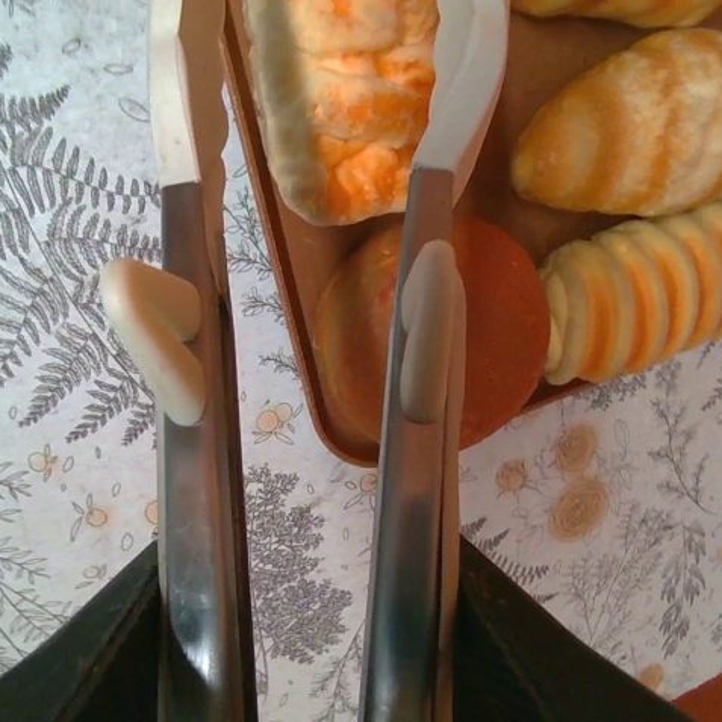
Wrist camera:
My hand camera: how far up or down to the pale flaky pastry at (342, 74) from my aim? [meters] Roughly is fine. Format: JSON Positive means up. Answer: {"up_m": 0.07}
How far must the jaws travel forward to reach the level of the pale flaky pastry at (342, 74)? [meters] Roughly is fine. Format: JSON Answer: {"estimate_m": 0.12}
Camera-to-ridged pastry at (662, 127) range? [meters] Roughly is fine. Format: JSON Answer: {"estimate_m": 0.21}
Up or down from the gripper's aim in the wrist cam: how far to the ridged pastry at (662, 127)? [meters] Roughly is fine. Format: JSON Count up as positive. Answer: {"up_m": 0.05}
In the photo, does the ridged pastry at (662, 127) appear to the left of the hand? Format: JSON Answer: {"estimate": false}
left or right of the jaws: the pale flaky pastry at (342, 74)
Format: JSON Answer: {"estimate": "right"}
